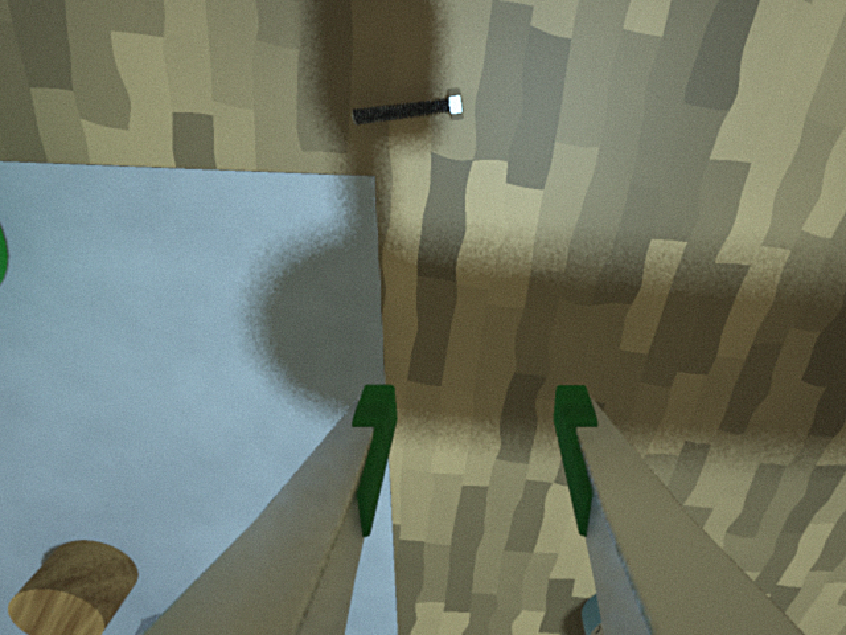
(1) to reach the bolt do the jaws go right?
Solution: No.
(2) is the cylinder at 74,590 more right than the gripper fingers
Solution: No.
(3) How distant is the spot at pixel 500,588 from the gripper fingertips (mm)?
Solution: 173 mm from the fingertips.
